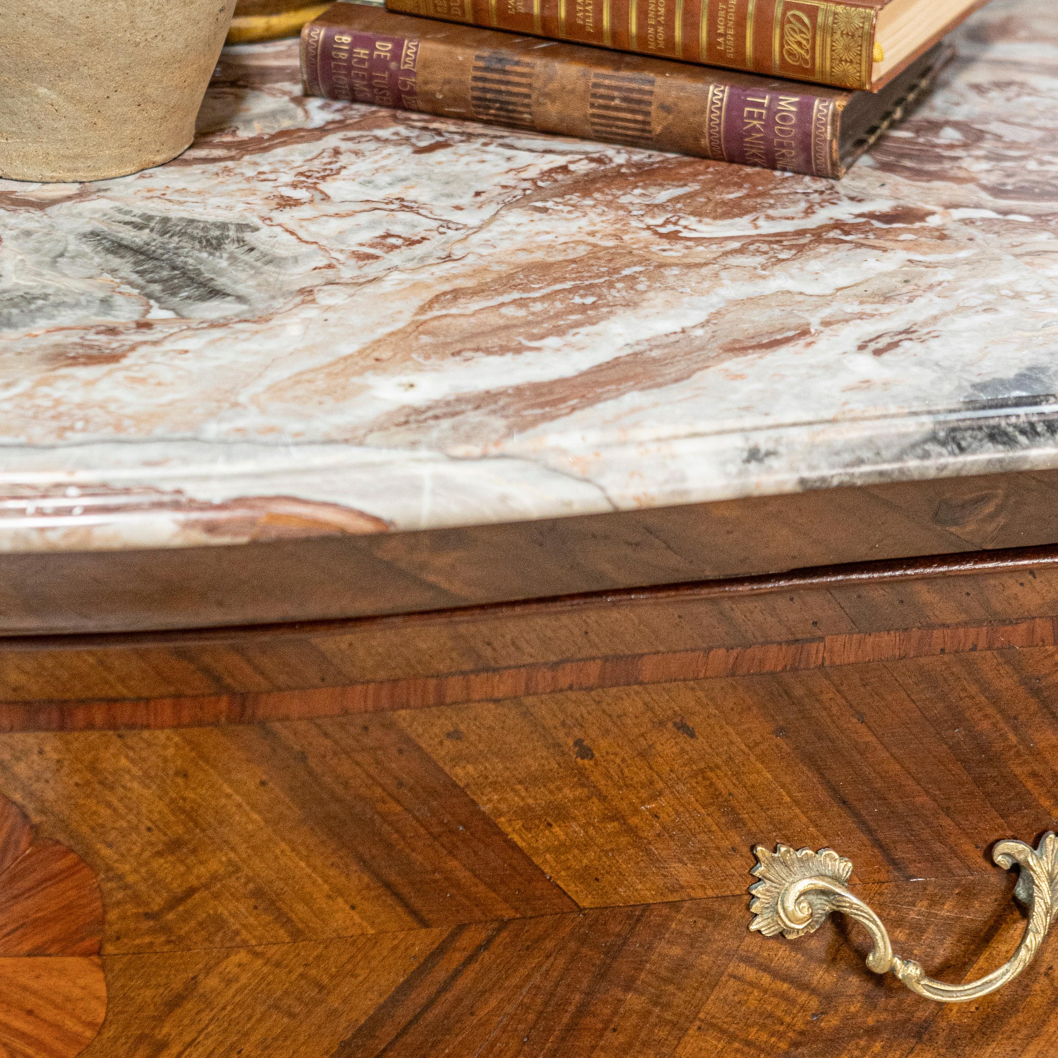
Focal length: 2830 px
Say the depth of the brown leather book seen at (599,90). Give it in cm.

Around 91.4 cm

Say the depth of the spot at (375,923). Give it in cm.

Around 77.7 cm

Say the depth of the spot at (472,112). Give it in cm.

Around 94.1 cm

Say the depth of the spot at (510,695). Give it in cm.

Around 76.6 cm

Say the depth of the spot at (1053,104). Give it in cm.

Around 95.3 cm

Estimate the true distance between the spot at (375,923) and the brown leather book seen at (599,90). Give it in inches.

Around 11.1 in

